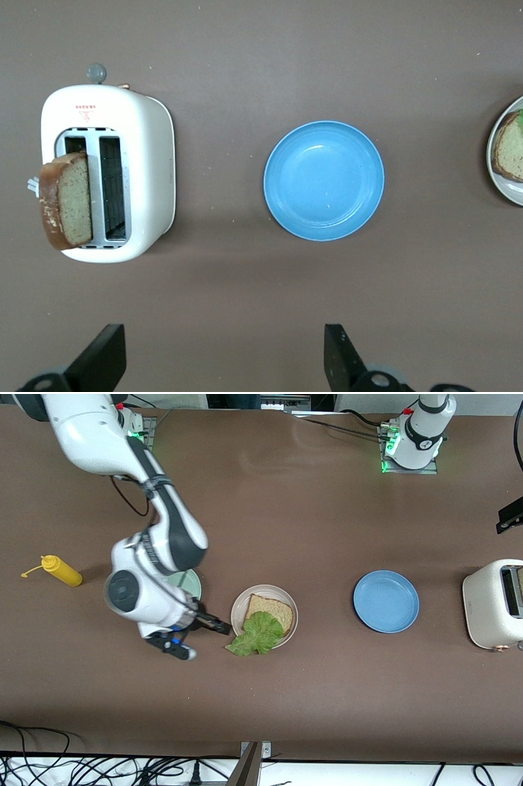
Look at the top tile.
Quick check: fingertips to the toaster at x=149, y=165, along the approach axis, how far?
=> 26.5 centimeters
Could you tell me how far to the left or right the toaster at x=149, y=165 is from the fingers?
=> 11.3 centimeters left
